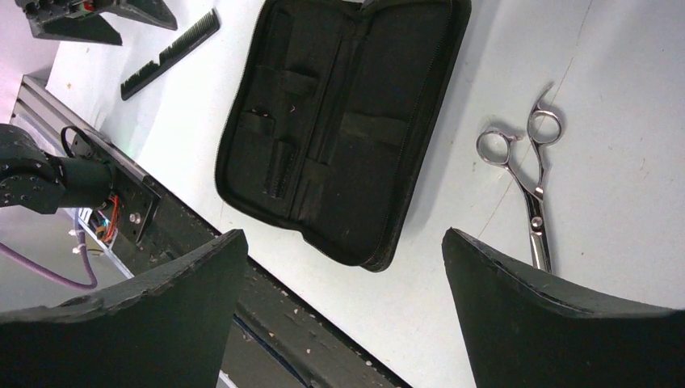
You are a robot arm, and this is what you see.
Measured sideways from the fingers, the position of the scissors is 4.5 inches right.
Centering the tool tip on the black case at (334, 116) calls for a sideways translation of 0.4 inches left.
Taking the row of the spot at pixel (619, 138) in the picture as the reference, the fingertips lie below it.
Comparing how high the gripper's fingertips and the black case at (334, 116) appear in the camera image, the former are lower.
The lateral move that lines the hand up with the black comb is 6.4 inches left.
